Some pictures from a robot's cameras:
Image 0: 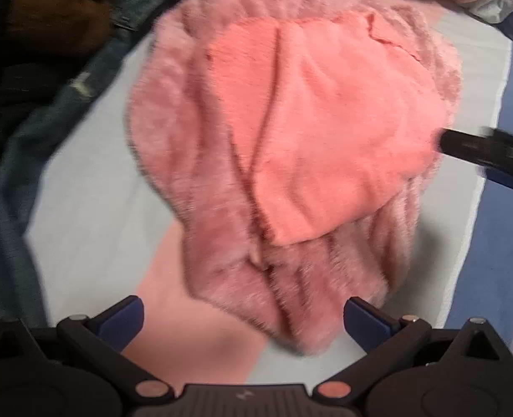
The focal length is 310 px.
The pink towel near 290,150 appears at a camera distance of 29cm.
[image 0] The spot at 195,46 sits 35cm from the camera.
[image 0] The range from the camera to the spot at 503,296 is 29cm.
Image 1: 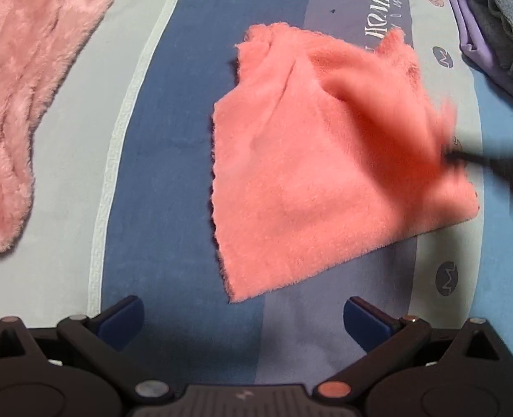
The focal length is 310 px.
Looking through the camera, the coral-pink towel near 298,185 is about 21cm away.
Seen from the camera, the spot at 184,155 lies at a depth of 22cm.
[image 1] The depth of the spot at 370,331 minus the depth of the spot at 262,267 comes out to -11cm.
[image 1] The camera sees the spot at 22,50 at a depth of 19cm.
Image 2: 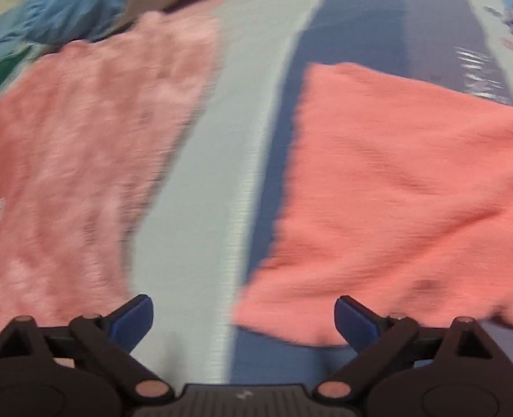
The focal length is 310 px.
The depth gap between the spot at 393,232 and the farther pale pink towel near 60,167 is 5cm.
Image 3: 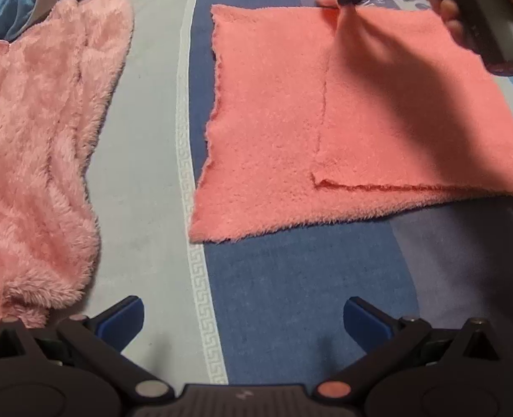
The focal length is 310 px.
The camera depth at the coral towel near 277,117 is 29cm.
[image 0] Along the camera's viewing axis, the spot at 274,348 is 28cm out.
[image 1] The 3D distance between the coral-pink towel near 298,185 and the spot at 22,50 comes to 27cm.
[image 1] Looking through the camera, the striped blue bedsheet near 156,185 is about 21cm away.
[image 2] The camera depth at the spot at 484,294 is 19cm.
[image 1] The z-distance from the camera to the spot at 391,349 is 7cm.
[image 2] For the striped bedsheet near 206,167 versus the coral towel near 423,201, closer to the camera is the coral towel.
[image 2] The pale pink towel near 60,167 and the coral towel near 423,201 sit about 36cm from each other.
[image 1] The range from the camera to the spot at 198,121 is 22cm.
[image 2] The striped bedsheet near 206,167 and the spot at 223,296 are 13cm apart.
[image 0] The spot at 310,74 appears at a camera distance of 31cm.
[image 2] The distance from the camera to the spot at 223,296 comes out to 24cm.
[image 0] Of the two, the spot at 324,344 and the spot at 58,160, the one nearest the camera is the spot at 324,344.
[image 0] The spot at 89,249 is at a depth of 30cm.
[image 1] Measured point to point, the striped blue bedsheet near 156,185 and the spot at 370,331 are 17cm apart.
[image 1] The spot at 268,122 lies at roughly 22cm from the camera.
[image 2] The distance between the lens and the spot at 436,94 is 30cm.
